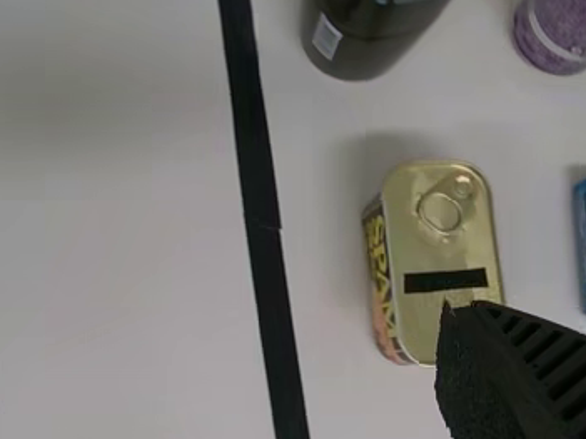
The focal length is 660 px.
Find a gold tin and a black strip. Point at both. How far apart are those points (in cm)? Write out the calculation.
Gold tin: at (428, 226), depth: about 32.1 cm
Black strip: at (461, 279), depth: about 31.9 cm
Difference across the image: about 3.1 cm
Depth difference = 32.1 - 31.9 = 0.2 cm
Straight-line distance = sqrt(difference across the image^2 + depth difference^2) = sqrt(3.1^2 + 0.2^2) = 3.1 cm
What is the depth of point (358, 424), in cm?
35.1
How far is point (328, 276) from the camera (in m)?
0.362
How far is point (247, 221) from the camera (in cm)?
36.2
